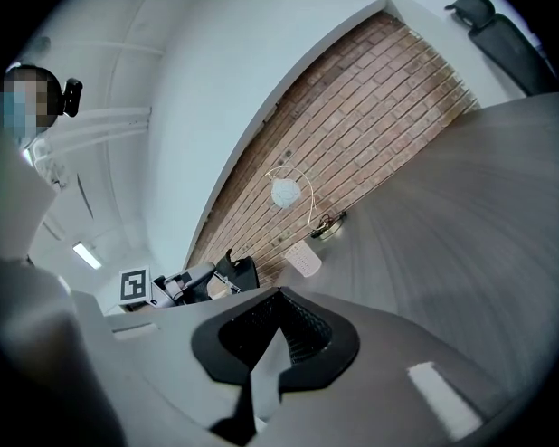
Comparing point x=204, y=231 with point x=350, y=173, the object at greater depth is point x=204, y=231.
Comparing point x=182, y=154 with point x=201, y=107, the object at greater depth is point x=182, y=154.
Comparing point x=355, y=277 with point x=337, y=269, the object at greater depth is point x=337, y=269.
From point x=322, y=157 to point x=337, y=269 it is 55.2 cm.
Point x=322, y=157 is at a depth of 64.2 cm.
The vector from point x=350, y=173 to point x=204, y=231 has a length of 143.5 cm.
